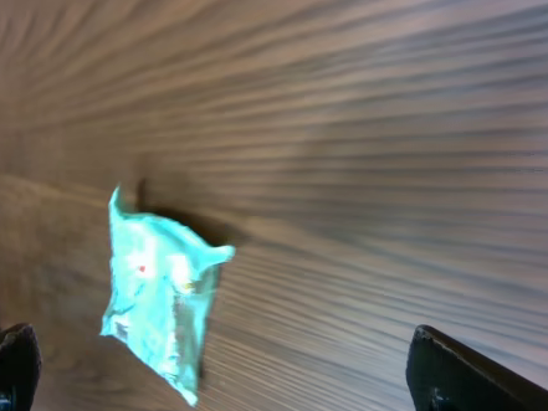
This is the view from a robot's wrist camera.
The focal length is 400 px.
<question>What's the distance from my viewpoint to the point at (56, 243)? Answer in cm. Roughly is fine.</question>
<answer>31 centimeters</answer>
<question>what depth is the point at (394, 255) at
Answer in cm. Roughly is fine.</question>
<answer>19 centimeters</answer>
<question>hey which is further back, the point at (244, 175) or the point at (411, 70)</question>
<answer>The point at (244, 175)</answer>
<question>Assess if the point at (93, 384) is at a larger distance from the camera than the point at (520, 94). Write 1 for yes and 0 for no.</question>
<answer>1</answer>
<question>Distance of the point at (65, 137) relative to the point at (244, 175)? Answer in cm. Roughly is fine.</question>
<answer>15 centimeters</answer>
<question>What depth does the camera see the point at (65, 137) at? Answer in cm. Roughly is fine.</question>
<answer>27 centimeters</answer>
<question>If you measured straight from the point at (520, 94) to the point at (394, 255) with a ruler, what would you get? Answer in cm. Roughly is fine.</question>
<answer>8 centimeters</answer>
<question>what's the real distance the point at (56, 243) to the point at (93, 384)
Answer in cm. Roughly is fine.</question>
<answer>13 centimeters</answer>
